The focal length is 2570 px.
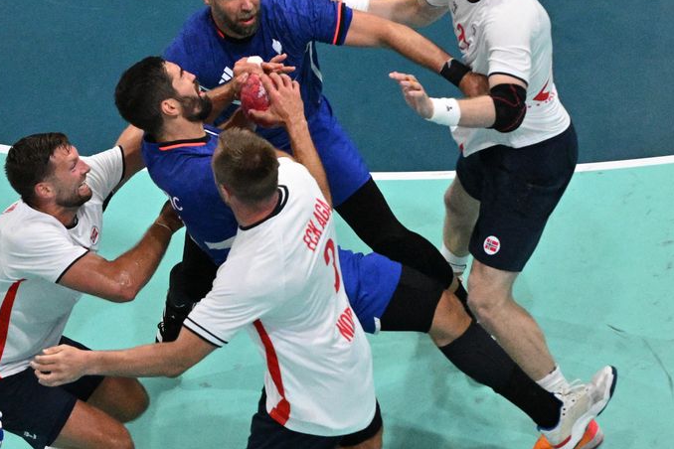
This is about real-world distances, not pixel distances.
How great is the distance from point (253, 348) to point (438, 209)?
2168mm

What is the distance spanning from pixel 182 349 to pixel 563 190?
10.2ft

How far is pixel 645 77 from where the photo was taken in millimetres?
15596

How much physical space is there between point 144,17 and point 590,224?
3324 mm

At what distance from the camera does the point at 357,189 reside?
40.3ft

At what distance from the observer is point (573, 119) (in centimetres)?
1585

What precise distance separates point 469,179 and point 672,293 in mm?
1630

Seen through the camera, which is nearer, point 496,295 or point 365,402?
point 365,402

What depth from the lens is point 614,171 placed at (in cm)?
1569

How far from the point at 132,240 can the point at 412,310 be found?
482cm

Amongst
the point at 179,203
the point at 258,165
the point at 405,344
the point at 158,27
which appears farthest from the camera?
the point at 158,27

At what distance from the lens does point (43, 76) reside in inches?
659

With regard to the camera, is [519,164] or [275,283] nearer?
[275,283]

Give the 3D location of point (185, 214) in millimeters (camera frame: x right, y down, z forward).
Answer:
(-629, -43, 10668)

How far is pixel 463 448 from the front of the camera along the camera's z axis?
484 inches

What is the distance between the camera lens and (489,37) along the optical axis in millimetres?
11154

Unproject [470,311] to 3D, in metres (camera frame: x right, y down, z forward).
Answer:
(0.63, 0.41, 12.21)

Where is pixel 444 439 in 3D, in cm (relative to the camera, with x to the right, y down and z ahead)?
(52, 104, 1241)

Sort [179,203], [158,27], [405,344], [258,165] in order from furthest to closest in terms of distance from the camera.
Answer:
[158,27]
[405,344]
[179,203]
[258,165]

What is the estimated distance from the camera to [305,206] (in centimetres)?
939

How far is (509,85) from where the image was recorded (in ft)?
35.8

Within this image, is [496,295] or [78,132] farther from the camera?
[78,132]

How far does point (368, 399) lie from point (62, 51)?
7.22 metres
